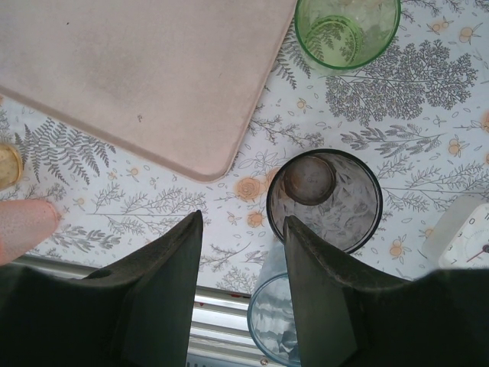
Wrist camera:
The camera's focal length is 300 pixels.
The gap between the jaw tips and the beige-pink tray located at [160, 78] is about twenty-seven centimetres.
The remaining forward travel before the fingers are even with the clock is seven centimetres.
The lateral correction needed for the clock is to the right.
